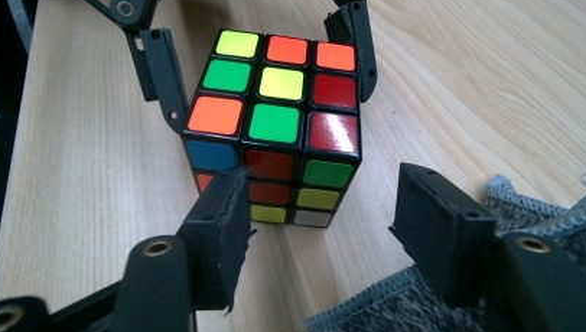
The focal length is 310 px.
distance camera to the spot at pixel x=488, y=218 - 66 millimeters
the spot at pixel x=488, y=218 to the spot at pixel x=560, y=85 straight line - 208 millimeters
further back: the spot at pixel x=64, y=29 or the spot at pixel x=387, y=162 - The spot at pixel x=64, y=29
